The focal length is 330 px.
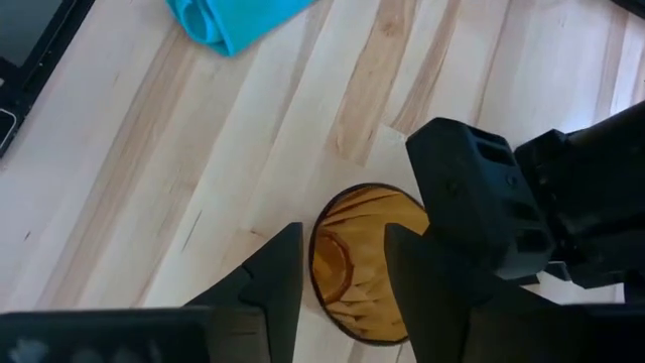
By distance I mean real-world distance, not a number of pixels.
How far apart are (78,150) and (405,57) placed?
1.027 ft

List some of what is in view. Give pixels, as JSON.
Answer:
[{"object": "cup", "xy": [364, 263]}]

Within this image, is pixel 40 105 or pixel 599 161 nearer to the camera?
pixel 599 161

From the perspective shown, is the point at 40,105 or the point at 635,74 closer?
the point at 40,105

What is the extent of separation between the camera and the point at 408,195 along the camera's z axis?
31.2 cm

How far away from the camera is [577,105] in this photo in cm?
38.1

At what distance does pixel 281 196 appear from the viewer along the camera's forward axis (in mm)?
294

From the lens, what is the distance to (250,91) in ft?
0.987

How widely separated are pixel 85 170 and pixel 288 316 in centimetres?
26.3

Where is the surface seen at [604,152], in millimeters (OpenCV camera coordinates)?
(111, -12, 127)

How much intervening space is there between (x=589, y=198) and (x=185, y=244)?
0.265 m

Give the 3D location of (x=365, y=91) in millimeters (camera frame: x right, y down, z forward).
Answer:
(44, -92, 326)

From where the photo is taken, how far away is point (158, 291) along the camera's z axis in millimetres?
262

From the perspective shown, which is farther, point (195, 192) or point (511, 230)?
point (195, 192)

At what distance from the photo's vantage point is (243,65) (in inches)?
11.91

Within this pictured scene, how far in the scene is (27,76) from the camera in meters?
0.256

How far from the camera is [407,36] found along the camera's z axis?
0.344m

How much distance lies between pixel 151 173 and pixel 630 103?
545 mm
